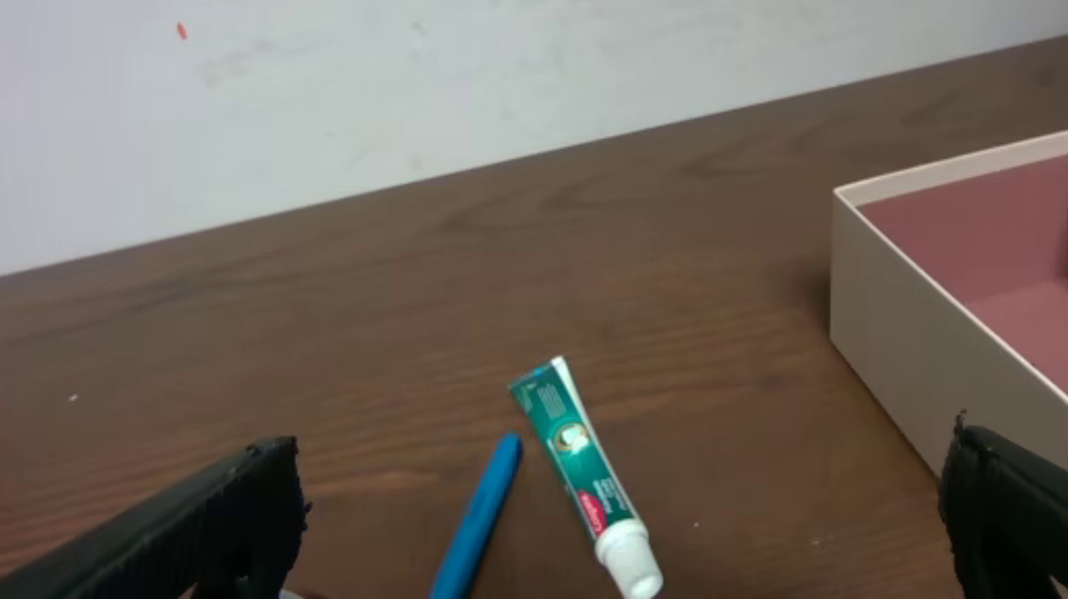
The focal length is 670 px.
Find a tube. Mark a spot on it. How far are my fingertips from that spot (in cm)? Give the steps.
Where the fingertips would meet: at (601, 465), depth: about 9.5 cm
Tube: at (546, 393), depth: about 33.3 cm
Forward = object depth - fingertip depth = 33.3 - 9.5 = 23.8 cm
Right of the fingertips: about -3.0 cm
Down from the fingertips: about 4.8 cm
Total distance = sqrt(forward^2 + right^2 + down^2) = sqrt(23.8^2 + (-3.0)^2 + 4.8^2) = 24.5 cm
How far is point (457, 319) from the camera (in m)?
0.424
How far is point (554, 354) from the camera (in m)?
0.380
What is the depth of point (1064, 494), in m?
0.072
